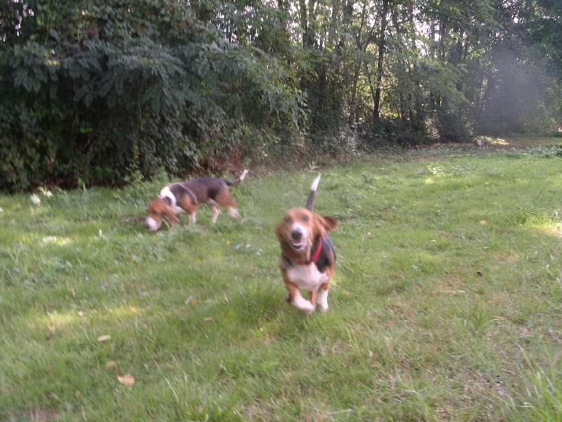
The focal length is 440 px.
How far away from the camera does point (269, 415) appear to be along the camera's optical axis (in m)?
2.53

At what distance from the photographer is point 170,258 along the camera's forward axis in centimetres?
568

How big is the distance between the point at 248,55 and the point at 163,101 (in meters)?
2.39

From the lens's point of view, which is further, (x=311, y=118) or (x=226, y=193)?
(x=311, y=118)

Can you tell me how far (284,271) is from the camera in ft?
12.1

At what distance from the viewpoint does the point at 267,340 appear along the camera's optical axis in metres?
3.42

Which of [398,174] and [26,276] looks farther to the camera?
[398,174]

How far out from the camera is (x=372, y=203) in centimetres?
876

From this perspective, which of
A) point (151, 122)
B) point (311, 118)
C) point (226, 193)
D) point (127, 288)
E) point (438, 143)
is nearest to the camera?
point (127, 288)

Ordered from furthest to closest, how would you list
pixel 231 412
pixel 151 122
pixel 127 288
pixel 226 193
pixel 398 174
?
pixel 398 174 > pixel 151 122 > pixel 226 193 > pixel 127 288 > pixel 231 412

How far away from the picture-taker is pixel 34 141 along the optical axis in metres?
9.40

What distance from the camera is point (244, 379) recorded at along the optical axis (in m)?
2.88

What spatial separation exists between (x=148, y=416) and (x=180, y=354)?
74 centimetres

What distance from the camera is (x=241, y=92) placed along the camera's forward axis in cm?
1076

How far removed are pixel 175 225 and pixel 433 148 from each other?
58.9 feet

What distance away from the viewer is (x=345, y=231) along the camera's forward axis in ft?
22.4

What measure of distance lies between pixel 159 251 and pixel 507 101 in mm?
26278

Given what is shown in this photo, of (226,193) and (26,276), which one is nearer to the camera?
(26,276)

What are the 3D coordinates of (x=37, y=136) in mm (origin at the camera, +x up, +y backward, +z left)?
(1596, -9468, 5202)

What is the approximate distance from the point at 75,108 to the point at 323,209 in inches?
234

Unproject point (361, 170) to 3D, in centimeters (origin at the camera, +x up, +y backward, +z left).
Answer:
(133, -1451, -267)

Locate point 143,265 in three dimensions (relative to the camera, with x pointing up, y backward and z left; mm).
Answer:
(-660, -5369, 1672)

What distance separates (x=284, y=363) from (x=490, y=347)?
57.2 inches
